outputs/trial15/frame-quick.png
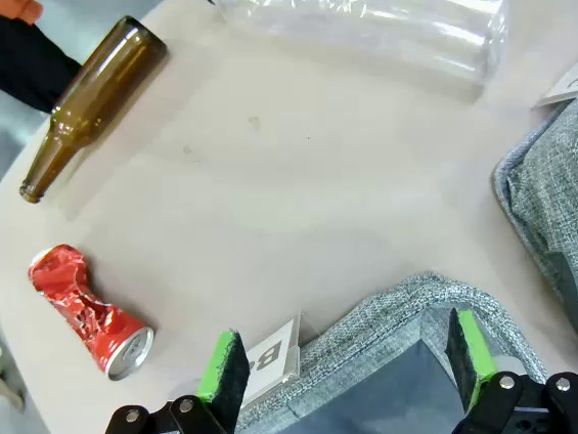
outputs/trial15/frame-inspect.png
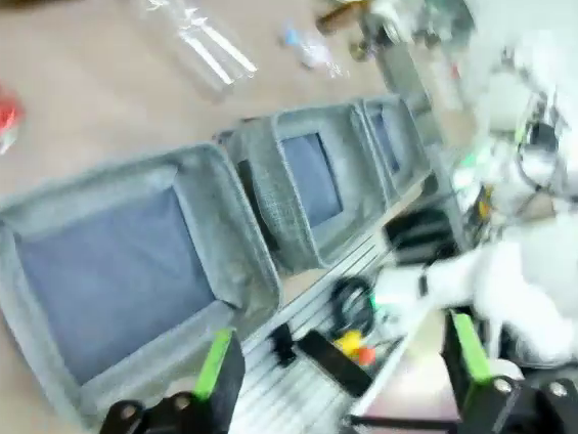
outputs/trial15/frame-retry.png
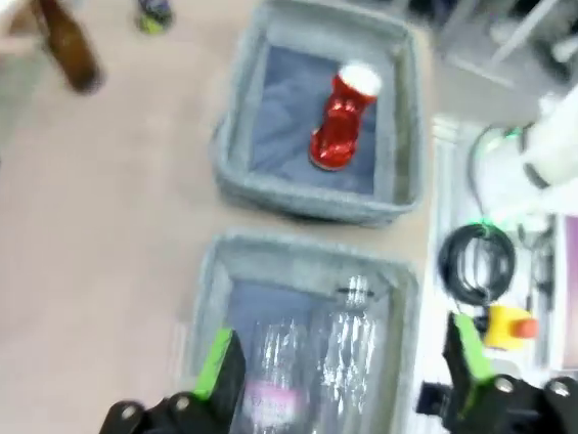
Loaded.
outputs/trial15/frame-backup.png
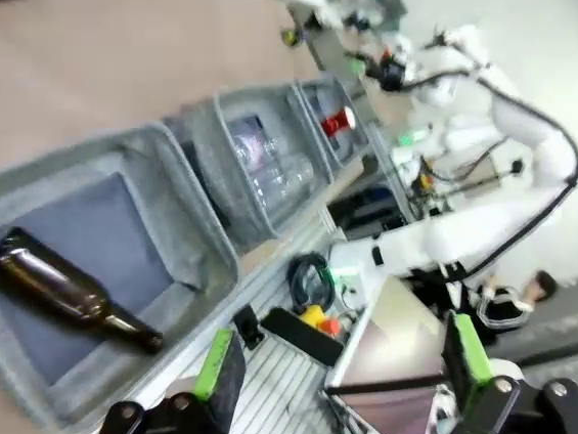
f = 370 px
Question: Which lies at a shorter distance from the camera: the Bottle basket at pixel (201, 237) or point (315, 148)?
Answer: the Bottle basket at pixel (201, 237)

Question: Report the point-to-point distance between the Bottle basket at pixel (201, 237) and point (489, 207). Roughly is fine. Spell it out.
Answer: six hundred seventy-one millimetres

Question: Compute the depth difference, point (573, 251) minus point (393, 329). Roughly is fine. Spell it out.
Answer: one thousand seven hundred sixty-eight millimetres

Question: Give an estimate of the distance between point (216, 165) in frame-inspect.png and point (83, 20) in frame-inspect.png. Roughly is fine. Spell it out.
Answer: two hundred seventy-one millimetres

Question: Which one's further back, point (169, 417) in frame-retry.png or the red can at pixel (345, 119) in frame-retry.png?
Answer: the red can at pixel (345, 119) in frame-retry.png

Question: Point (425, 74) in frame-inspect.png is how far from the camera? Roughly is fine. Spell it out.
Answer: one thousand seven hundred eighteen millimetres

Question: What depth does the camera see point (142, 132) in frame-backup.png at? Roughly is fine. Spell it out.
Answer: three hundred ninety-five millimetres

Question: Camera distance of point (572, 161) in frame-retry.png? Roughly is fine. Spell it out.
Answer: four hundred thirty millimetres

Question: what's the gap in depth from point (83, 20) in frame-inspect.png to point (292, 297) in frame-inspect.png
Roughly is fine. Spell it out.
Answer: one hundred eighty-six millimetres

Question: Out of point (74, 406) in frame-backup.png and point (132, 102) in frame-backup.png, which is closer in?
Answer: point (74, 406) in frame-backup.png

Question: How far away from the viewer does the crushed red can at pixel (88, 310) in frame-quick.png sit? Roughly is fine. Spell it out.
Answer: two hundred forty-nine millimetres

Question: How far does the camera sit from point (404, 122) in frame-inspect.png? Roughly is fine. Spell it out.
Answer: nine hundred thirty-four millimetres

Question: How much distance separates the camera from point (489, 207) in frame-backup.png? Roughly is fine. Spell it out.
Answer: seven hundred eighty-six millimetres

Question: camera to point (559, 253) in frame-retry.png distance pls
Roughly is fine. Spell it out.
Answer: six hundred three millimetres

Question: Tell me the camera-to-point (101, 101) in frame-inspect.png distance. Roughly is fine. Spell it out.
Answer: three hundred ninety-three millimetres

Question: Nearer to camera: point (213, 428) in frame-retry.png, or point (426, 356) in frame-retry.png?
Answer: point (213, 428) in frame-retry.png

